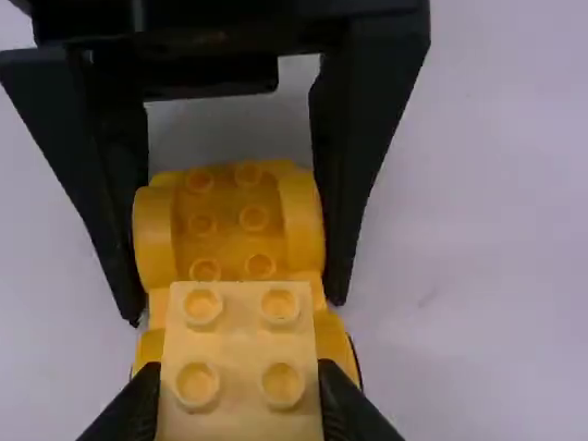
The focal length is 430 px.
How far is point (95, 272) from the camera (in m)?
0.15
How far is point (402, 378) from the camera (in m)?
0.13
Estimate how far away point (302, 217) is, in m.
0.12
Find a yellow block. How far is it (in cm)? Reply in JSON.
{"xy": [237, 414], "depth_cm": 8.1}
